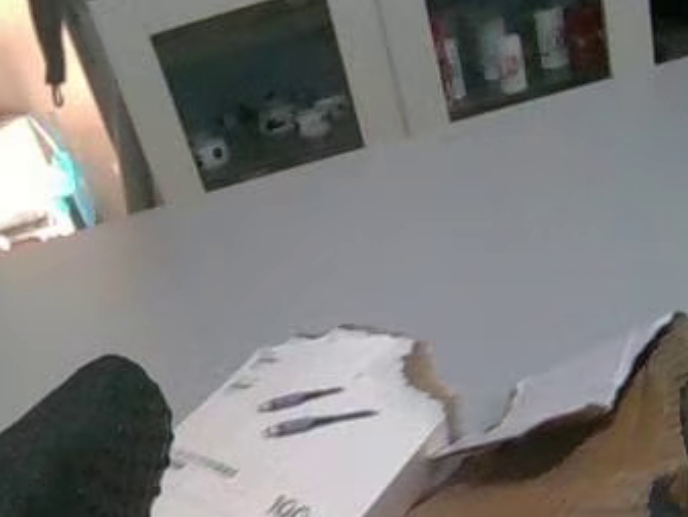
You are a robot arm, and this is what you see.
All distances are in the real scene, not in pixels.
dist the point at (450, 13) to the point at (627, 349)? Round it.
89cm
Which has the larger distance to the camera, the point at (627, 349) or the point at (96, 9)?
the point at (96, 9)
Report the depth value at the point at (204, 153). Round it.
109cm
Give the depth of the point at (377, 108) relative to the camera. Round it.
108cm
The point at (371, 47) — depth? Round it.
106cm
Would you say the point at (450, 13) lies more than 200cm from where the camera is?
no
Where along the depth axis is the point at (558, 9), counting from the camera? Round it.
107cm
